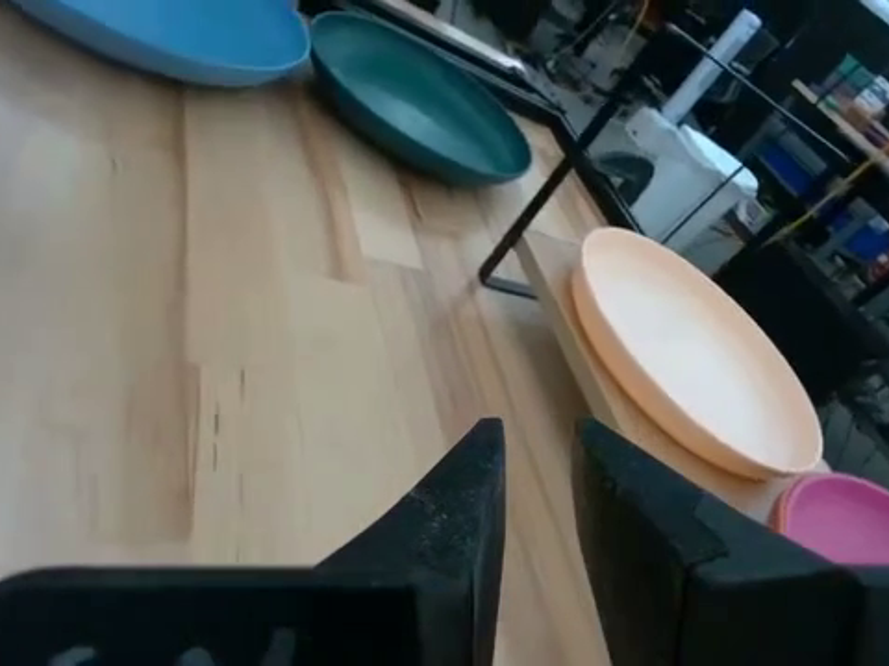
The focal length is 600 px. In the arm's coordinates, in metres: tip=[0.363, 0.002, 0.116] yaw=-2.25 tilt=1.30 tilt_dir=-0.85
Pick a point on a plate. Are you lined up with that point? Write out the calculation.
Plate: pixel (689, 357)
Spot straight below the gripper: below the picture
Error right in the picture ≈ 0.177 m
Error up in the picture ≈ 0.204 m
Picture right, in the arm's axes = (cos(yaw), sin(yaw)) = (cos(-2.25), sin(-2.25)) = (-0.628, -0.778)
Picture up, in the arm's axes = (-sin(yaw), cos(yaw)) = (0.778, -0.628)
Move = error right × picture right + error up × picture up = 0.177 × (-0.628, -0.778) + 0.204 × (0.778, -0.628) = (0.048, -0.266) m
Goal = tip + move = (0.363, 0.002) + (0.048, -0.266) = (0.411, -0.264) m
Length of the move = √(0.048² + (-0.266)²) = 0.270 m
Lined up (within 0.02 m)? 0.270 ≥ 0.02, so no
